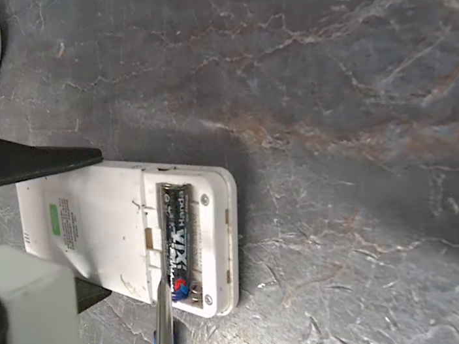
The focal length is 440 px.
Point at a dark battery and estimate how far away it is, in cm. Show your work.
Location: (174, 193)
Edges: (174, 185), (181, 300)
Apparent span = √((181 − 174)² + (300 − 185)²) = 115 px
Real span ≈ 4.3 cm
Depth = focal length × real span ÷ apparent span = 440 × 4.3 ÷ 115 = 16.5 cm
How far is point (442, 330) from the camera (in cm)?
12.9
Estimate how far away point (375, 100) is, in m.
0.134
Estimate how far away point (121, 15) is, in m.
0.204
